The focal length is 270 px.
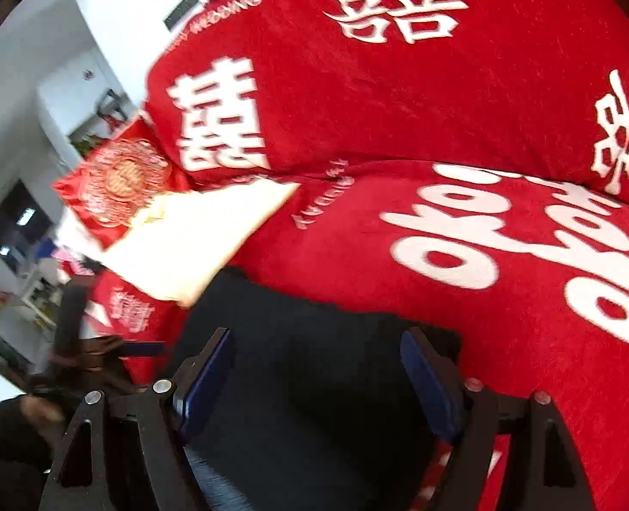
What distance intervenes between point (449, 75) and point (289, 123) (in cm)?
31.5

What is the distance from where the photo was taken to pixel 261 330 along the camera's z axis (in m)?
0.227

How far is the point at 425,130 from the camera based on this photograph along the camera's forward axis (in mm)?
340

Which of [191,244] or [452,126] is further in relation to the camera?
[191,244]

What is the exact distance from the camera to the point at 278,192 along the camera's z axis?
0.519 meters

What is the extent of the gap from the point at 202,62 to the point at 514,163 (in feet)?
2.303

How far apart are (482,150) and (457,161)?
0.156 feet

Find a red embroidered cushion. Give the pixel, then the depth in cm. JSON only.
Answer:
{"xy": [117, 184], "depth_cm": 58.9}

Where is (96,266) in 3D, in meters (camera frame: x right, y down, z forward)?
(-0.659, 0.029, 0.599)

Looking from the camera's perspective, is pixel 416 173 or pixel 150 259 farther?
pixel 150 259

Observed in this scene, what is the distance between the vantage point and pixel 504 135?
26.7 centimetres

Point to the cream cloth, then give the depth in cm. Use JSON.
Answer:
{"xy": [203, 245], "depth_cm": 47.0}

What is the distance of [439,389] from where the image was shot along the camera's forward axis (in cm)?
7.2

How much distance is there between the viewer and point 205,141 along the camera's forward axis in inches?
24.16

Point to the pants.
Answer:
(306, 382)

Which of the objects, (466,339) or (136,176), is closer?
(466,339)

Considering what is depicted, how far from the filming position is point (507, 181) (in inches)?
11.72

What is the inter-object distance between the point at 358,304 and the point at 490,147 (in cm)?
29.1

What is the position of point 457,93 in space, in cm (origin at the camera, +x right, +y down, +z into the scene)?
(19.5, -22.4, 27.3)

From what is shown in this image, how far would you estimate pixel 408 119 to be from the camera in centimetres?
34.4
